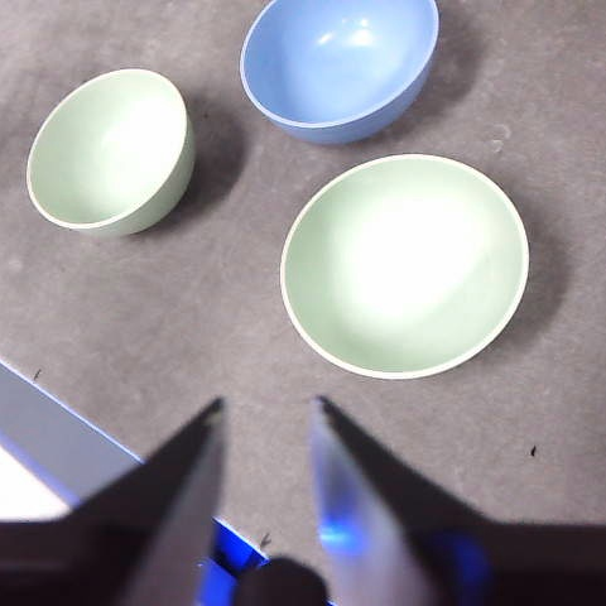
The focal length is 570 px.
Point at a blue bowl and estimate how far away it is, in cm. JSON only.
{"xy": [340, 62], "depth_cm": 44.3}
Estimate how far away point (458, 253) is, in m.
0.355
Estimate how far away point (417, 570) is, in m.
0.070
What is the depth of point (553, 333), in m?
0.333
